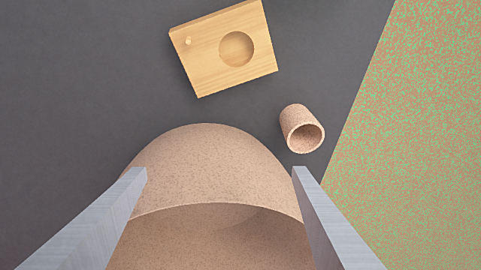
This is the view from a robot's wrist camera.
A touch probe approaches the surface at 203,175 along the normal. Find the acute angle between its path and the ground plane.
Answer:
About 2 degrees.
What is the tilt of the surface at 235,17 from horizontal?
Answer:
About 0 degrees.
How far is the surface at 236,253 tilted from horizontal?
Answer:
About 79 degrees.
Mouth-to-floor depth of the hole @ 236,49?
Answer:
About 0.010 metres.
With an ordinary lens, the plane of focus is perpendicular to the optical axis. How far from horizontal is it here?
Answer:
About 34 degrees.
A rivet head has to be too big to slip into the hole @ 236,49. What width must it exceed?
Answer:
About 0.032 metres.
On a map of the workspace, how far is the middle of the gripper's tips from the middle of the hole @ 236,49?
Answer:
About 0.032 metres.
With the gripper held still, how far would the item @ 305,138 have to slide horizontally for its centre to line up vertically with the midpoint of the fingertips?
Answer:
About 0.112 metres.
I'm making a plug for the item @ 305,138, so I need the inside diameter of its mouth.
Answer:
About 0.034 metres.
